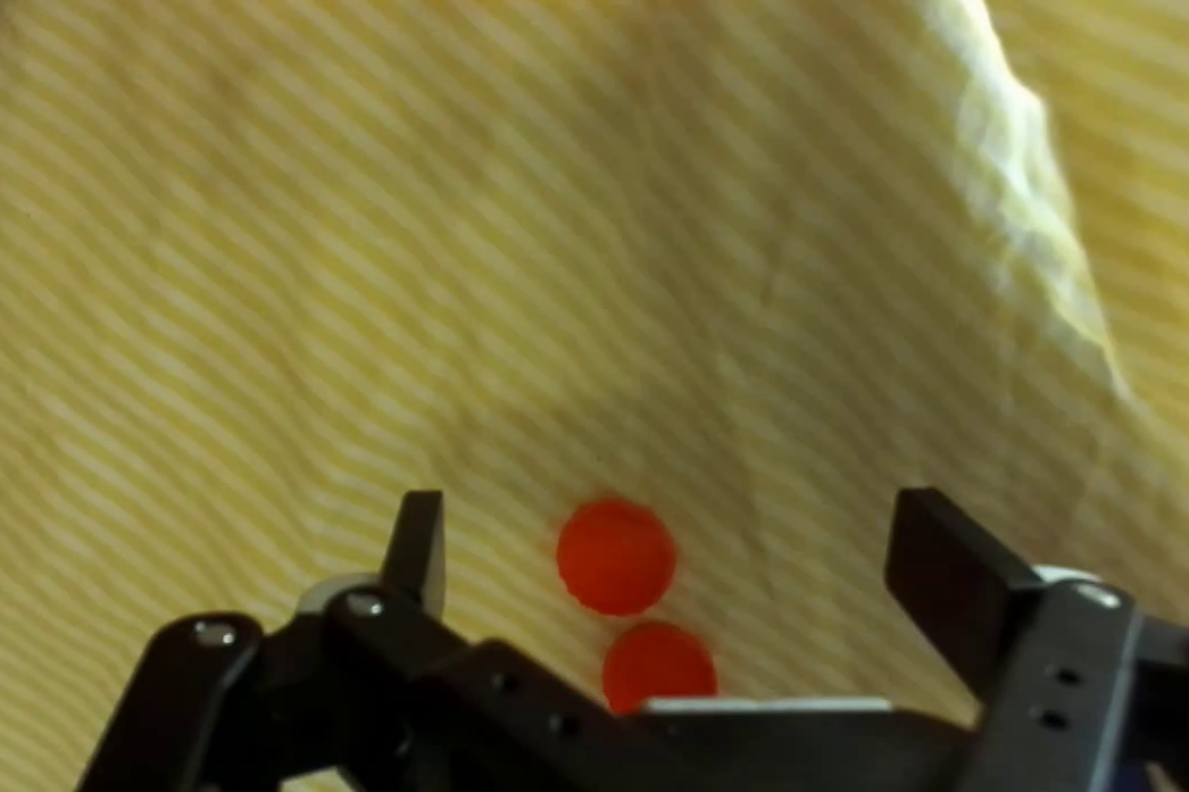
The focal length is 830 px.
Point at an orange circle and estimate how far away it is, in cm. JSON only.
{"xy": [616, 543], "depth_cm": 22.1}
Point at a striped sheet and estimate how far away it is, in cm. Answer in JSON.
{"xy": [747, 263], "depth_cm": 19.2}
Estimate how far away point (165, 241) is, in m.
0.223
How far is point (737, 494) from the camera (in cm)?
21.4
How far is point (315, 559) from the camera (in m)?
0.235
